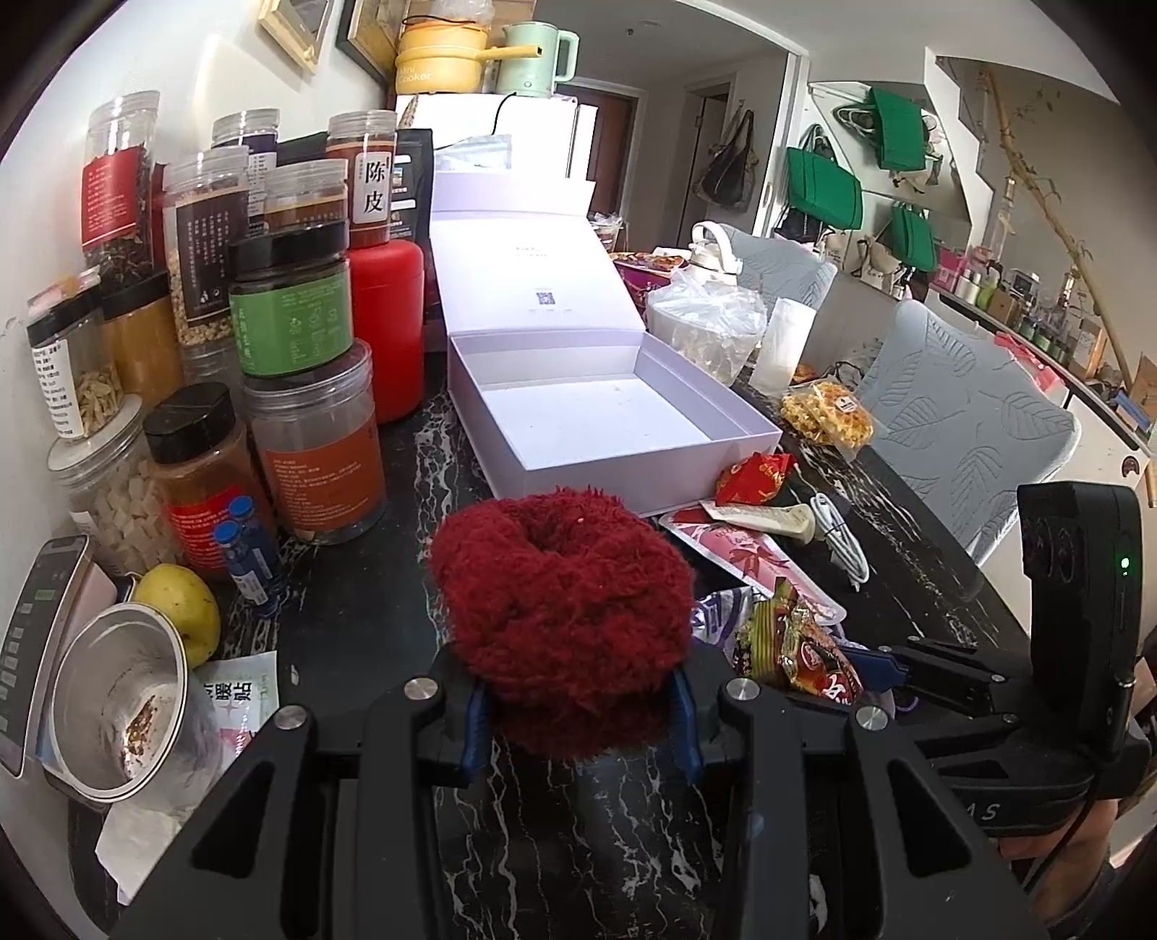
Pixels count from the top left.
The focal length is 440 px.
Query: To pick up the fluffy dark red scrunchie @ (568, 599), how wide is it across (inches)? Roughly is fine.
Result: 2 inches.
Query: Quick one: the fluffy dark red scrunchie @ (568, 599) or the white box @ (564, 392), which is farther out from the camera?
Result: The white box.
Query: What's the depth of the red bottle @ (387, 275) in this frame (inches)? Roughly is fine.
Result: 11 inches.
